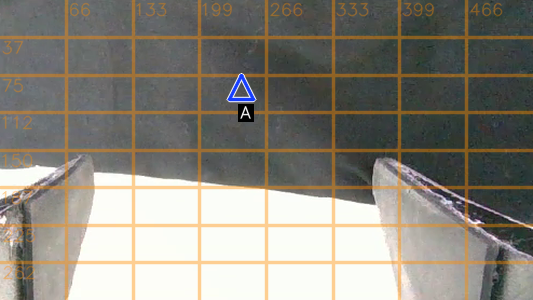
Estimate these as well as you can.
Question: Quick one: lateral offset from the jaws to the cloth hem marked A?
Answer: Right 0.1 inches.

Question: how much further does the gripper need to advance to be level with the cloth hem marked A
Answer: 1.5 inches.

